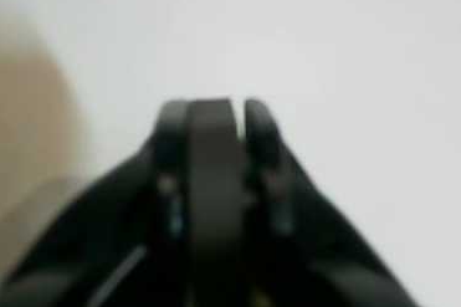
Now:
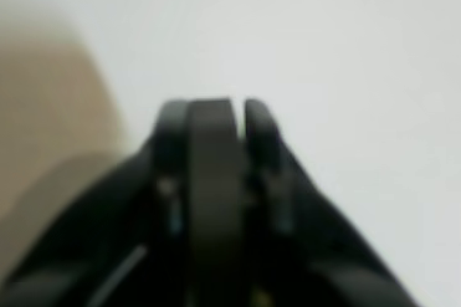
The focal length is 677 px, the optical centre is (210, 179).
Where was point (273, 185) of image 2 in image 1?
on the gripper
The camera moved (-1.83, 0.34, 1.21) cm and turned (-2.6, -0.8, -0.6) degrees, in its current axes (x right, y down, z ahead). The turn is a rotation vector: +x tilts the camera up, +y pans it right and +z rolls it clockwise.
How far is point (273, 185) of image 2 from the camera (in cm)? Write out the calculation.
Match in image 1: it moves with the camera, so can't triangulate
Estimated depth ~ 9.6 cm
